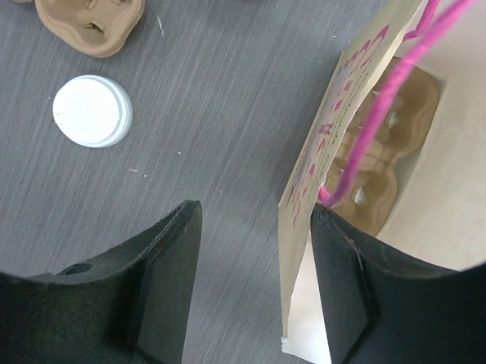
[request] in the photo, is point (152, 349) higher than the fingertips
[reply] No
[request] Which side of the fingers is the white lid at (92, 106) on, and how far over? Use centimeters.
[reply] 20.1 cm to the left
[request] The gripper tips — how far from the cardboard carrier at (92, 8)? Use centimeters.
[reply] About 37.2 cm
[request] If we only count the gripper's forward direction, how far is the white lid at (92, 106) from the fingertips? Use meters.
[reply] About 0.225 m
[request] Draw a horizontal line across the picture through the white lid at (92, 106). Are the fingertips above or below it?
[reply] Below
